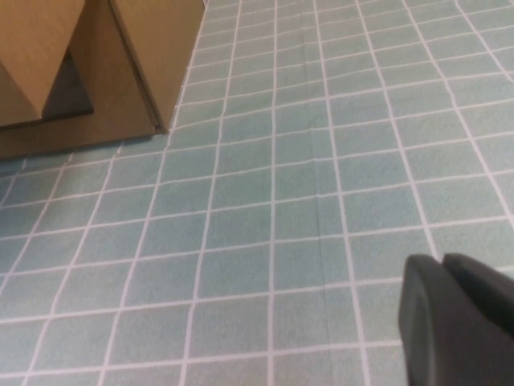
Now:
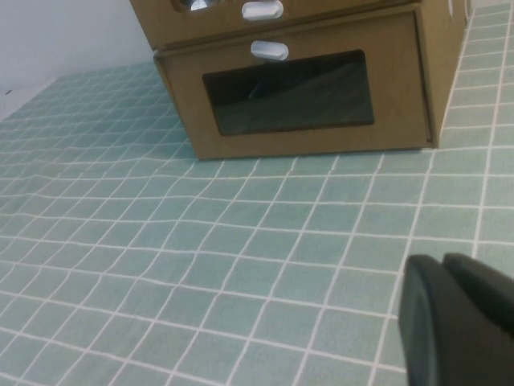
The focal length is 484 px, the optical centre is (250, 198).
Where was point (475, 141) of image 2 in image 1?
[209, 114]
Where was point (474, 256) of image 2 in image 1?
[206, 225]
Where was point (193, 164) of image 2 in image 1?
out of view
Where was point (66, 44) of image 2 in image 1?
out of view
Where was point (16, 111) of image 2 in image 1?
out of view
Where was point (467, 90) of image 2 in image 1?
[202, 67]
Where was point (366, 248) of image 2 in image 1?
[101, 238]
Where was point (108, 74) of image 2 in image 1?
out of view
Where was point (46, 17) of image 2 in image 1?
out of view
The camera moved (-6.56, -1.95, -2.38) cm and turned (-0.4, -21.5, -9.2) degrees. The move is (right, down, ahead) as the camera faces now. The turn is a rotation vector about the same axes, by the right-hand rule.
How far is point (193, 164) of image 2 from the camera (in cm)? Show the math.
Match in image 1: out of view, so can't triangulate
Depth by eye ≈ 57.3 cm
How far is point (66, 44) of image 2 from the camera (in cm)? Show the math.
Match in image 1: out of view, so can't triangulate
Depth by eye ≈ 103.2 cm
